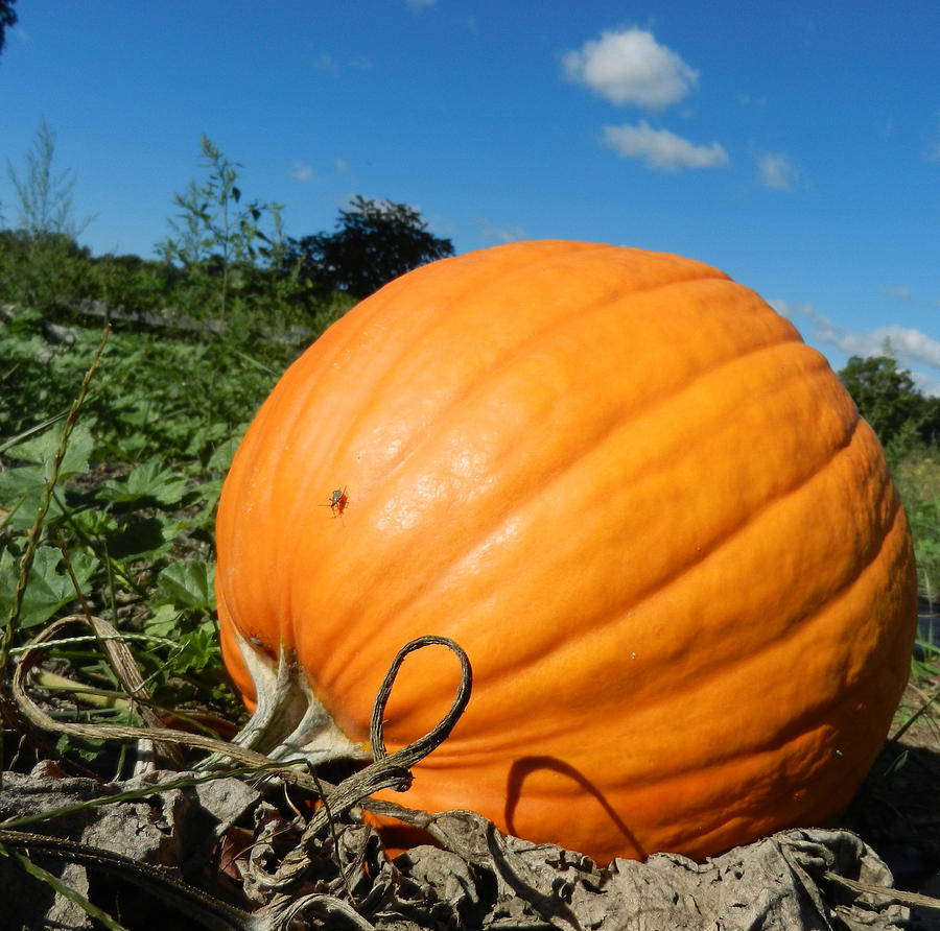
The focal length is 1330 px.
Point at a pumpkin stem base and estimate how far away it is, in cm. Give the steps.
Position in the image: (290, 714)
Opposite edges: (234, 633), (330, 760)
Span in pixels = √((330 − 234)² + (760 − 633)²) = 159 px
Physical span ≈ 8.6 cm
Distance = focal length × physical span / span in pixels = 1330 × 8.6 / 159 = 71.9 cm
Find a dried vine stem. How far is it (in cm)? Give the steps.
Position in the image: (127, 730)
Opposite edges: (15, 673), (315, 790)
Span in pixels = √((315 − 15)² + (790 − 673)²) = 322 px
Physical span ≈ 15.9 cm
Distance = focal length × physical span / span in pixels = 1330 × 15.9 / 322 = 65.7 cm
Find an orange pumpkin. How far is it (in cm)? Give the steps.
Position in the image: (572, 549)
Opposite edges: (238, 450), (907, 659)
Span in pixels = √((907 − 238)² + (659 − 450)²) = 701 px
Physical span ≈ 36.4 cm
Distance = focal length × physical span / span in pixels = 1330 × 36.4 / 701 = 69.1 cm
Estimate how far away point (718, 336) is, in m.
0.740
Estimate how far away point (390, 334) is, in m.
0.751
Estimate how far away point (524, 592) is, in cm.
65.8
